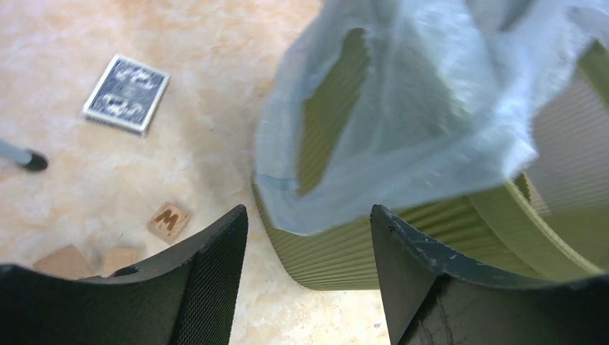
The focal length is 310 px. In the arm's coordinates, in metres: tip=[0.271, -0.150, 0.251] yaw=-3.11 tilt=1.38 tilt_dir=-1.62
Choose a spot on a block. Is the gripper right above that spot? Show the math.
Block: pixel (168, 222)
Spot straight below the gripper: (221, 283)
Offset right in the image ≈ -0.065 m
Offset up in the image ≈ 0.050 m
Image right, in the arm's axes = (cos(yaw), sin(yaw)) = (cos(-3.11), sin(-3.11)) = (-1.000, -0.032)
Image up, in the arm's axes = (-sin(yaw), cos(yaw)) = (0.032, -1.000)
Move = offset right · image right + offset up · image up = -0.065 · (-1.000, -0.032) + 0.050 · (0.032, -1.000) = (0.067, -0.048) m
New position = tip + move = (0.271, -0.150) + (0.067, -0.048) = (0.338, -0.198) m
Distance to move = √(0.067² + (-0.048)²) = 0.082 m
Lined up (within 0.02 m)? 0.082 ≥ 0.02, so no
